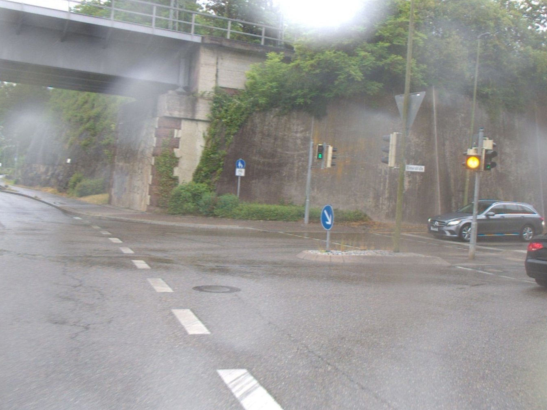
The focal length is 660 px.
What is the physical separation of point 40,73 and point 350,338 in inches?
1107

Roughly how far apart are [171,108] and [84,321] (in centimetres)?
2376

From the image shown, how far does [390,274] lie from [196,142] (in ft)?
62.7

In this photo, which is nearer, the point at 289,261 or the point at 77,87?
the point at 289,261

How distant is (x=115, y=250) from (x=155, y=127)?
15716 millimetres

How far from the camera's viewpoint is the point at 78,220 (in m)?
29.2

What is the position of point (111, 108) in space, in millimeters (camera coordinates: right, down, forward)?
(-12482, -7089, 50003)

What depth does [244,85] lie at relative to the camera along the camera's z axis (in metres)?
32.4

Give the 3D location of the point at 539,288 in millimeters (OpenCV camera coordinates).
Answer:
(4998, 1498, 12612)

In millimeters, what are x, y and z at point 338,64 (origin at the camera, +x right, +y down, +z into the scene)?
(2836, -5867, 28834)

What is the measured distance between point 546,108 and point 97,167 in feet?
97.2

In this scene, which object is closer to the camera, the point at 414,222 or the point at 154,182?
the point at 414,222

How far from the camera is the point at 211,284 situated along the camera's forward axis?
437 inches

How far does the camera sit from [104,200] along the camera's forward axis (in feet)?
134

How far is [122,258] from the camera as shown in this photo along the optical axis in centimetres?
1470

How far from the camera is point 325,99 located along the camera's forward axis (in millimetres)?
29705

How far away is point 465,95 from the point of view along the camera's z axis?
1184 inches

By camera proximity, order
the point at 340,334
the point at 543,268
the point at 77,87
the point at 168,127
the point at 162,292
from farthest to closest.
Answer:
the point at 77,87, the point at 168,127, the point at 543,268, the point at 162,292, the point at 340,334

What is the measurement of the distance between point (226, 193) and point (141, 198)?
15.7ft

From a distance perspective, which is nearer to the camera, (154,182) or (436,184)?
(436,184)

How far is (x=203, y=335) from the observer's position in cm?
735

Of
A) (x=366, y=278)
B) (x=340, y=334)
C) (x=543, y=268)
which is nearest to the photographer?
(x=340, y=334)

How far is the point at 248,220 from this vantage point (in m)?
27.7
